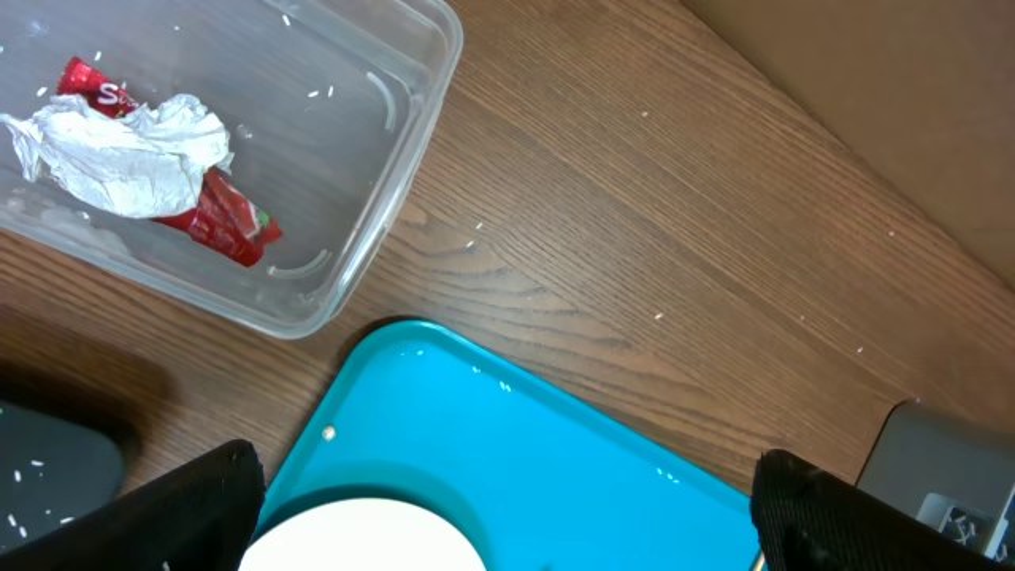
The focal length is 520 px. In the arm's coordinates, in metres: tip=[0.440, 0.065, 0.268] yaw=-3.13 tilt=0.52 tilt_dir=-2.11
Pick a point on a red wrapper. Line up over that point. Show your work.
Red wrapper: pixel (227, 224)
Spot straight below the gripper: (394, 329)
Error right in the picture ≈ -0.098 m
Error up in the picture ≈ 0.065 m
Picture right, in the arm's axes = (cos(yaw), sin(yaw)) = (cos(-3.13), sin(-3.13)) = (-1.000, -0.012)
Picture up, in the arm's axes = (-sin(yaw), cos(yaw)) = (0.012, -1.000)
Move = error right × picture right + error up × picture up = -0.098 × (-1.000, -0.012) + 0.065 × (0.012, -1.000) = (0.099, -0.064) m
Goal = tip + move = (0.440, 0.065) + (0.099, -0.064) = (0.539, 0.001) m
Distance to move = √(0.099² + (-0.064)²) = 0.118 m
Lined up already (within 0.02 m)? 0.118 ≥ 0.02, so no
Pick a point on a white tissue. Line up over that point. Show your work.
White tissue: pixel (129, 160)
Spot straight below the gripper: (394, 329)
Error right in the picture ≈ -0.140 m
Error up in the picture ≈ 0.095 m
Picture right, in the arm's axes = (cos(yaw), sin(yaw)) = (cos(-3.13), sin(-3.13)) = (-1.000, -0.012)
Picture up, in the arm's axes = (-sin(yaw), cos(yaw)) = (0.012, -1.000)
Move = error right × picture right + error up × picture up = -0.140 × (-1.000, -0.012) + 0.095 × (0.012, -1.000) = (0.141, -0.093) m
Goal = tip + move = (0.440, 0.065) + (0.141, -0.093) = (0.581, -0.028) m
Distance to move = √(0.141² + (-0.093)²) = 0.169 m
Lined up already (within 0.02 m)? 0.169 ≥ 0.02, so no
